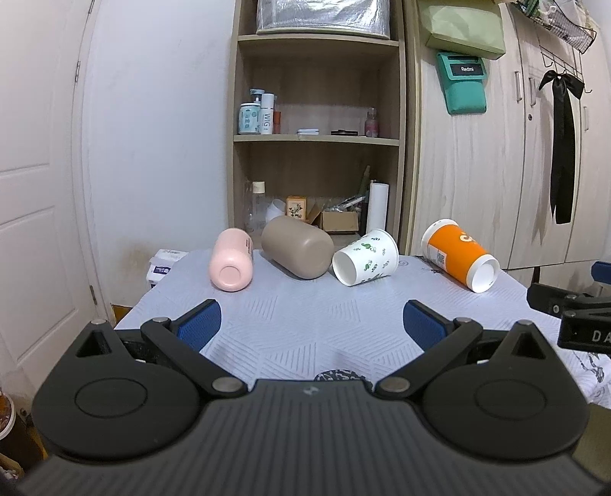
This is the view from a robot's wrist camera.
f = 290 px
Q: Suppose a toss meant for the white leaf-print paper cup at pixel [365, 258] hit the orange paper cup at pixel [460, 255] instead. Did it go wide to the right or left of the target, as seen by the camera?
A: right
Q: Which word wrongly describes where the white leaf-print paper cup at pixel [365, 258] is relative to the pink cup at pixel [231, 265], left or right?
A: left
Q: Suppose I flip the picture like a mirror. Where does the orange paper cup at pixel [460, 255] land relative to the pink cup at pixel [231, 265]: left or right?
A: left
